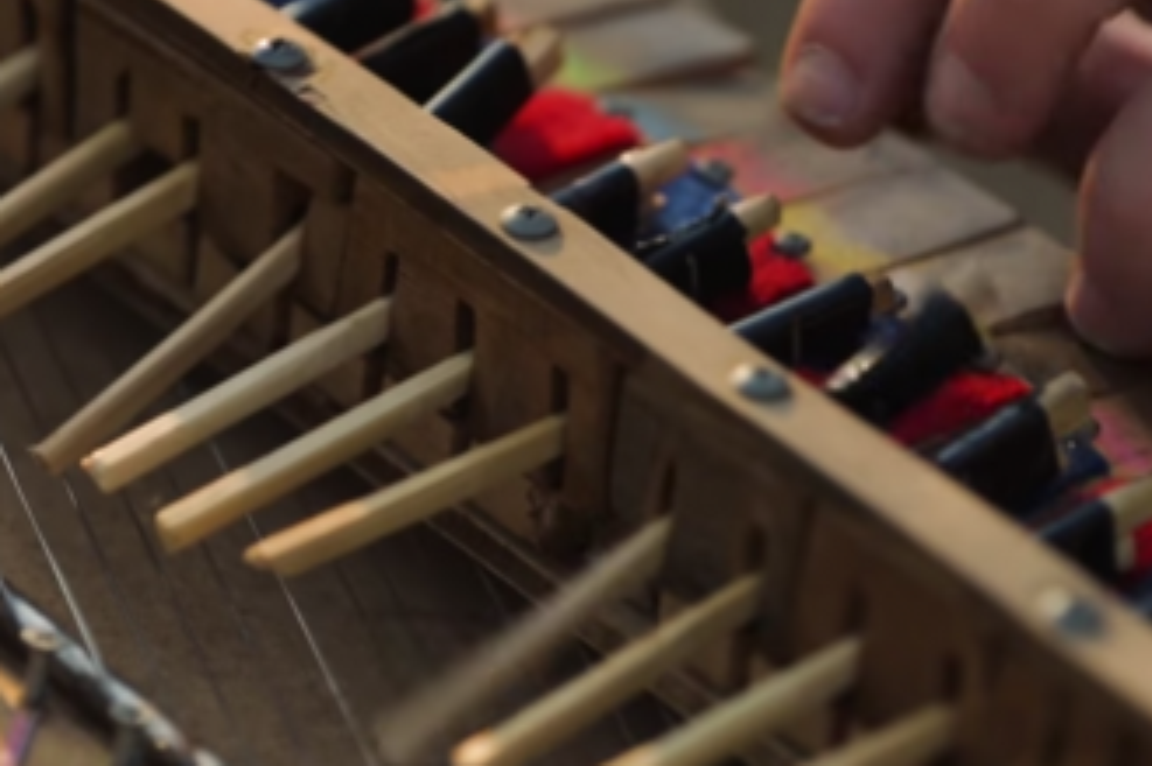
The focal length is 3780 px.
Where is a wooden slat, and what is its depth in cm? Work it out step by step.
Pixel: (894, 222)
Opposite edges: (782, 229), (1010, 208)
Apparent span = √((1010 - 782)² + (229 - 208)²) = 229 px
Real span ≈ 4.8 cm
Distance from the camera = focal length × real span / apparent span = 3780 × 4.8 / 229 = 79.2 cm
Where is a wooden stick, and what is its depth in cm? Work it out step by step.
Pixel: (407, 501)
Opposite edges: (250, 564), (561, 435)
Apparent span = √((561 - 250)² + (564 - 435)²) = 337 px
Real span ≈ 6.0 cm
Distance from the camera = focal length × real span / apparent span = 3780 × 6.0 / 337 = 67.3 cm
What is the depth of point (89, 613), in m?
0.700
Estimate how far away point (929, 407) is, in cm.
70.7
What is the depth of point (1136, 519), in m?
0.679
